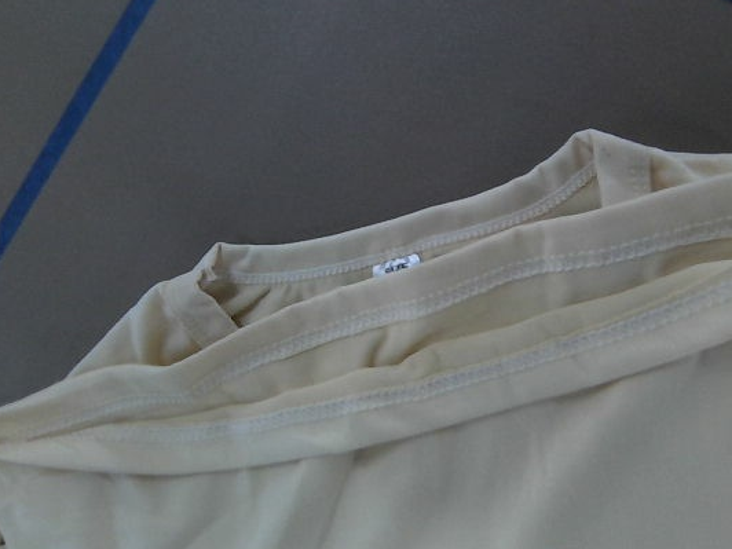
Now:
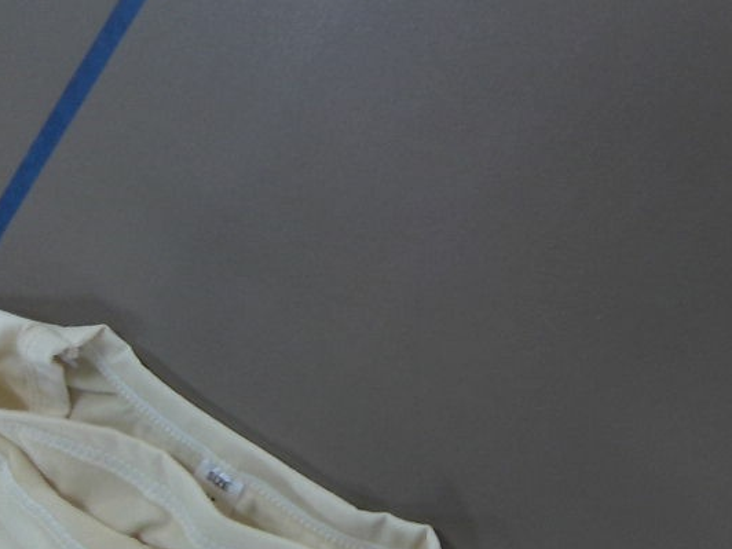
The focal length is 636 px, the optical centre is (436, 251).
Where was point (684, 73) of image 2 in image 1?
[654, 70]
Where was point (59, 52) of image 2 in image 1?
[75, 49]
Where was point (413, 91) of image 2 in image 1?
[404, 86]
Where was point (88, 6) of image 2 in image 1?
[102, 5]
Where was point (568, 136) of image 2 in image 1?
[547, 129]
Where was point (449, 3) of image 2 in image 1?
[437, 4]
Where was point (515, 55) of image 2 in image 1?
[498, 53]
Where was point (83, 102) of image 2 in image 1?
[98, 95]
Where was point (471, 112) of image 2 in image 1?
[457, 106]
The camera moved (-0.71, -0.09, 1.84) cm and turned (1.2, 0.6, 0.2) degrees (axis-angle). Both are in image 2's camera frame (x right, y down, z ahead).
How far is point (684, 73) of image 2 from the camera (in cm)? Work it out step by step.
In image 1: (654, 70)
Lens distortion: small
With the camera's turn undone = (654, 70) rotated by (-1.2, -0.6, -0.2) degrees = (645, 84)
Parallax in x = 645 - 684 = -39 px
Pixels from centre = 645 - 436 = 209 px
Depth = (focal length · move right - pixels from centre · move ahead) / parallax = (636 · (-0.71) - 209 · 1.84) / (-39) = (-451.56 - 384.56) / (-39) = -836.12 / (-39) = 21.4 cm
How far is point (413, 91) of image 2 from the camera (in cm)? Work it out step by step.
In image 1: (404, 86)
Lens distortion: small
With the camera's turn undone = (404, 86) rotated by (-1.2, -0.6, -0.2) degrees = (397, 100)
Parallax in x = 397 - 413 = -16 px
Pixels from centre = 397 - 436 = -39 px
Depth = (focal length · move right - pixels from centre · move ahead) / parallax = (636 · (-0.71) - (-39) · 1.84) / (-16) = (-451.56 - (-71.76)) / (-16) = -379.8 / (-16) = 23.7 cm
